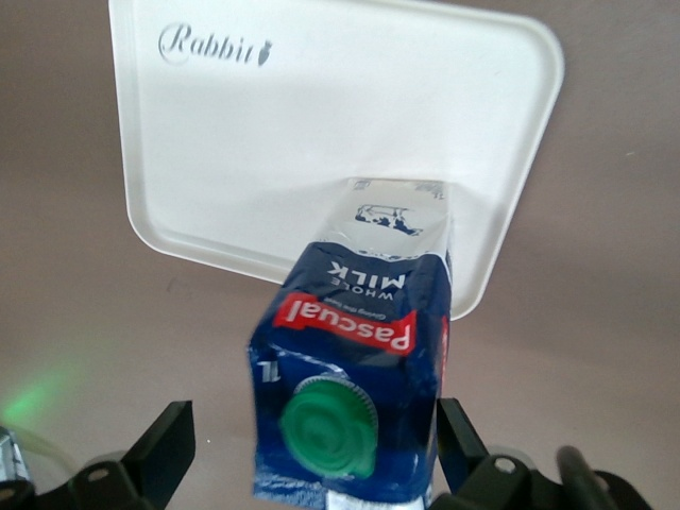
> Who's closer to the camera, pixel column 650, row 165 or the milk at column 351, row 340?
The milk at column 351, row 340.
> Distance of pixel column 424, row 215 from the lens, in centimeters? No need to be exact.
Roughly 24 centimeters.
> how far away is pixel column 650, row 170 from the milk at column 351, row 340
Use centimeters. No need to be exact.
Roughly 25 centimeters.
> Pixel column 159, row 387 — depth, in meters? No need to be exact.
Roughly 0.46 meters.
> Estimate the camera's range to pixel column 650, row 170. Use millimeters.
Roughly 265 millimeters.
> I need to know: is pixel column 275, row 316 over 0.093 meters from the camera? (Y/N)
Y.
